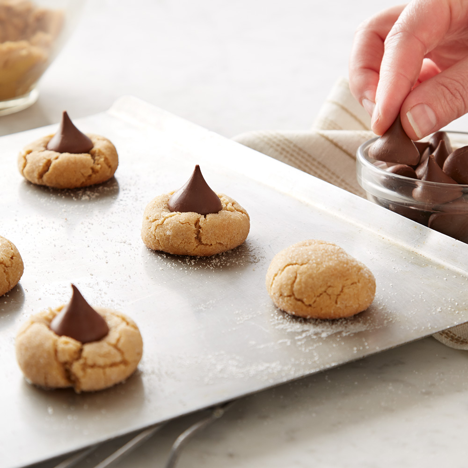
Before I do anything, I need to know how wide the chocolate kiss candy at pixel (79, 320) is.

Roughly 2 centimeters

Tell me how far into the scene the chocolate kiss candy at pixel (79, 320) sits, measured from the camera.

Roughly 34 centimeters

